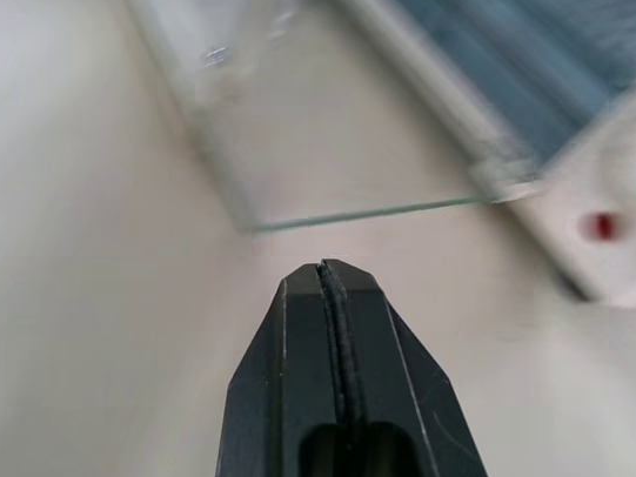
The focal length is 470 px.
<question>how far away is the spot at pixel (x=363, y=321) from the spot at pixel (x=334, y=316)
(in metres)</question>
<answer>around 0.005m</answer>
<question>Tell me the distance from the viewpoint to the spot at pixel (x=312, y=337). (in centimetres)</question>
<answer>around 6.8cm</answer>
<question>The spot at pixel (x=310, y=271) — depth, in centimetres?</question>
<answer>around 8.7cm</answer>
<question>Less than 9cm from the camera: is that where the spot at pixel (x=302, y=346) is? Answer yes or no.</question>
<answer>yes</answer>
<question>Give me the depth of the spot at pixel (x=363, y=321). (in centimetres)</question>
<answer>around 7.0cm</answer>
